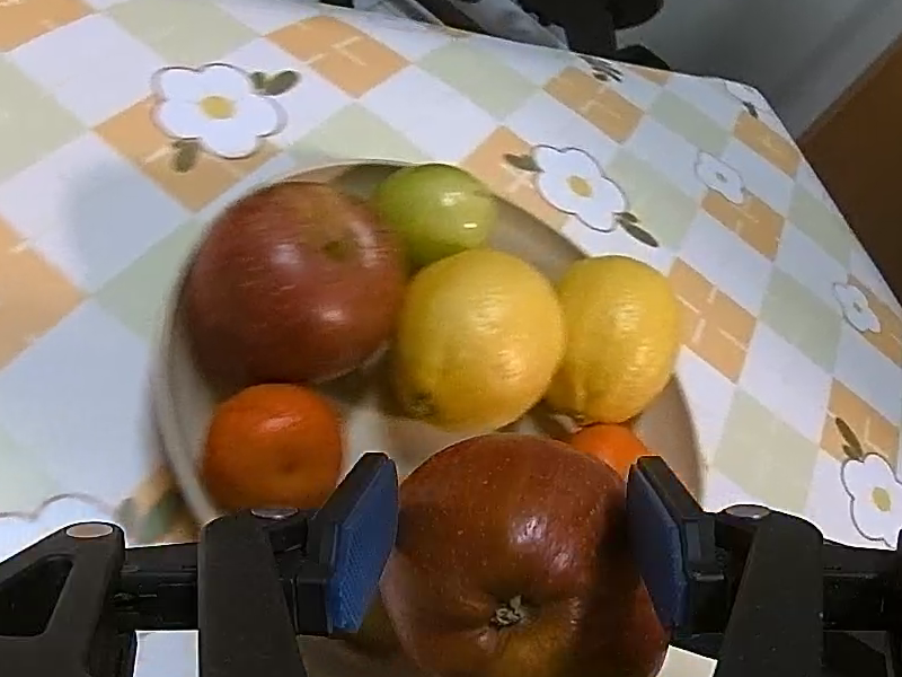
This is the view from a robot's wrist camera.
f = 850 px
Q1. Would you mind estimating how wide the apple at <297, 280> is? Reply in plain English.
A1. The real-world width of the apple at <297, 280> is close to 0.067 meters.

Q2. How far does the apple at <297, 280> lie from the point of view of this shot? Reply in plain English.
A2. From where the picture was taken, the apple at <297, 280> is about 0.224 meters away.

